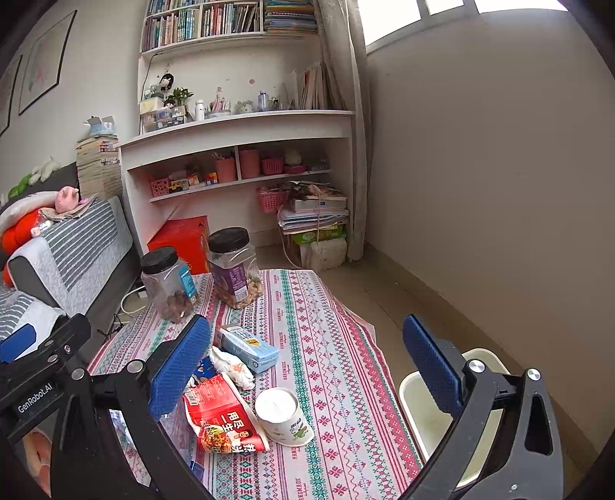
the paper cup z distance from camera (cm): 21.8
